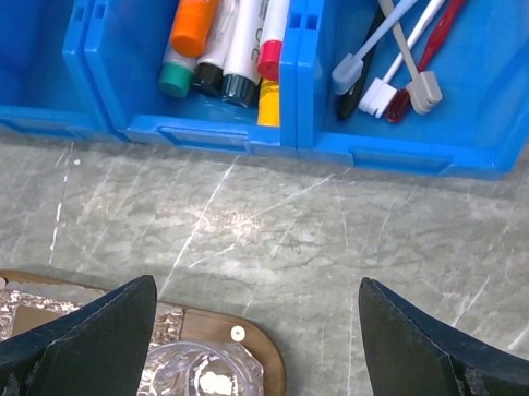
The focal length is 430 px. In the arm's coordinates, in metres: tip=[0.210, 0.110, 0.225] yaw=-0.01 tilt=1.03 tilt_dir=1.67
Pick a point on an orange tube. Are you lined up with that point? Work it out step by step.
Orange tube: at (190, 13)
Where the gripper would land, going straight down: (313, 293)
Gap right in the picture ~ -0.093 m
Gap up in the picture ~ 0.227 m
Picture right, in the arm's axes = (cos(yaw), sin(yaw)) = (cos(-0.01), sin(-0.01)) = (1.000, -0.010)
Picture up, in the arm's axes = (-sin(yaw), cos(yaw)) = (0.010, 1.000)
Move = gap right * picture right + gap up * picture up = -0.093 * (1.000, -0.010) + 0.227 * (0.010, 1.000) = (-0.091, 0.228) m
New position = tip + move = (0.210, 0.110) + (-0.091, 0.228) = (0.119, 0.338) m
Length of the move = sqrt((-0.091)**2 + 0.228**2) = 0.245 m
Lined up (within 0.02 m)? 0.245 >= 0.02, so no
